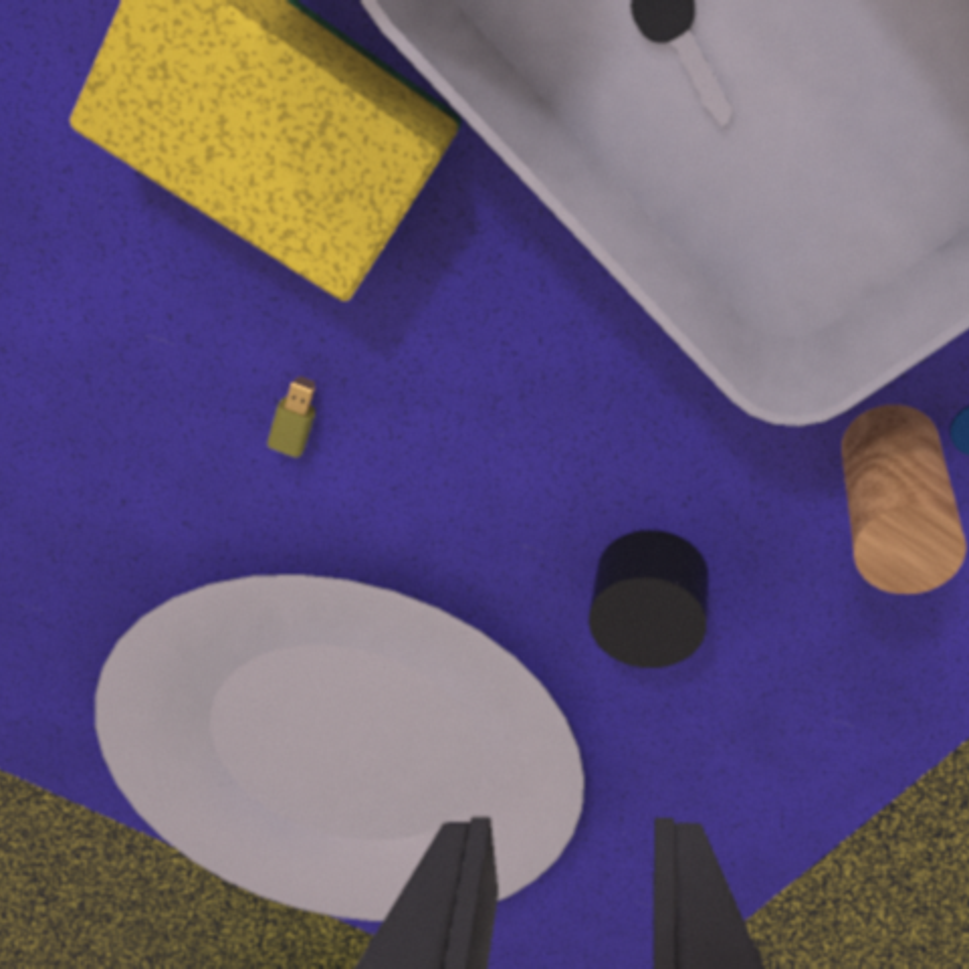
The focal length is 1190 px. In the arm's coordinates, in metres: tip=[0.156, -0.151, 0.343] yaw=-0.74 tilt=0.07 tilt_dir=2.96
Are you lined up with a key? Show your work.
Key: pixel (679, 35)
Going straight down, the gripper lands at: (688, 92)
Gap right in the image ≈ -0.003 m
Gap up in the image ≈ 0.019 m
Image right, in the arm's axes = (cos(yaw), sin(yaw)) = (cos(-0.74), sin(-0.74)) = (0.738, -0.674)
Image up, in the arm's axes = (-sin(yaw), cos(yaw)) = (0.674, 0.738)
Move = gap right × image right + gap up × image up = -0.003 × (0.738, -0.674) + 0.019 × (0.674, 0.738) = (0.011, 0.016) m
Target = tip + move = (0.156, -0.151) + (0.011, 0.016) = (0.167, -0.135) m
Length of the move = √(0.011² + 0.016²) = 0.019 m
Lined up (within 0.02 m)? 0.019 < 0.02, so yes
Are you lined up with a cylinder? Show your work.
Cylinder: pixel (901, 501)
Going straight down, the gripper lands at: (688, 92)
Gap right in the image ≈ 0.075 m
Gap up in the image ≈ -0.117 m
Image right, in the arm's axes = (cos(yaw), sin(yaw)) = (cos(-0.74), sin(-0.74)) = (0.738, -0.674)
Image up, in the arm's axes = (-sin(yaw), cos(yaw)) = (0.674, 0.738)
Move = gap right × image right + gap up × image up = 0.075 × (0.738, -0.674) + (-0.117) × (0.674, 0.738) = (-0.024, -0.137) m
Target = tip + move = (0.156, -0.151) + (-0.024, -0.137) = (0.132, -0.288) m
Length of the move = √((-0.024)² + (-0.137)²) = 0.139 m
Lined up (within 0.02 m)? 0.139 ≥ 0.02, so no
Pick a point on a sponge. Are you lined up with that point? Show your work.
Sponge: pixel (267, 126)
Going straight down, the gripper lands at: (688, 92)
Gap right in the image ≈ -0.128 m
Gap up in the image ≈ -0.003 m
Image right, in the arm's axes = (cos(yaw), sin(yaw)) = (cos(-0.74), sin(-0.74)) = (0.738, -0.674)
Image up, in the arm's axes = (-sin(yaw), cos(yaw)) = (0.674, 0.738)
Move = gap right × image right + gap up × image up = -0.128 × (0.738, -0.674) + (-0.003) × (0.674, 0.738) = (-0.096, 0.084) m
Target = tip + move = (0.156, -0.151) + (-0.096, 0.084) = (0.060, -0.067) m
Length of the move = √((-0.096)² + 0.084²) = 0.128 m
Lined up (within 0.02 m)? 0.128 ≥ 0.02, so no
